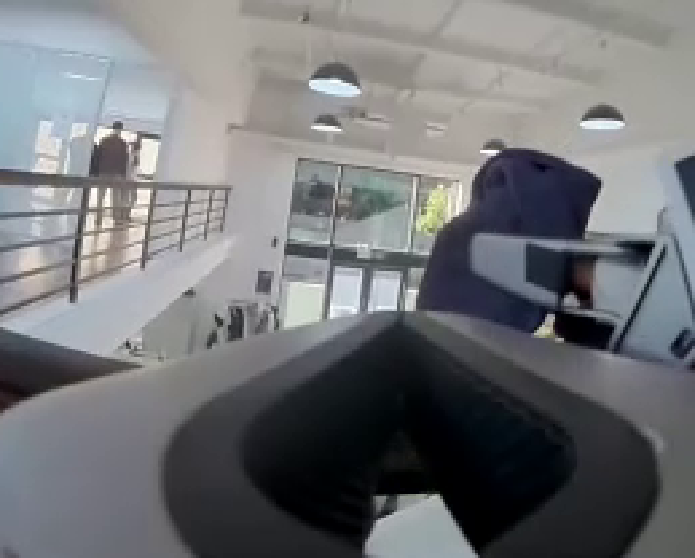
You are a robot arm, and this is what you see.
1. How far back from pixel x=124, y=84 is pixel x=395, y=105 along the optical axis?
1.73 meters
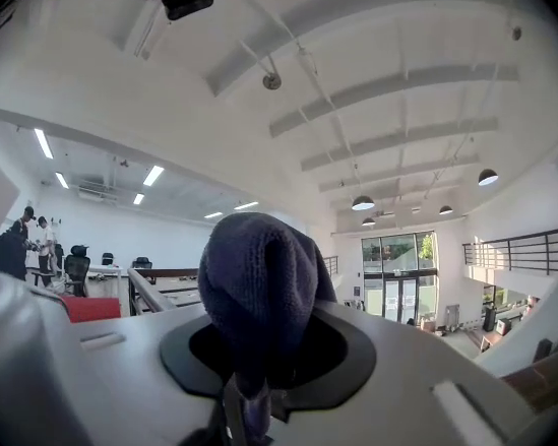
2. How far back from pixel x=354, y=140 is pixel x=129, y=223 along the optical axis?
1.15 meters
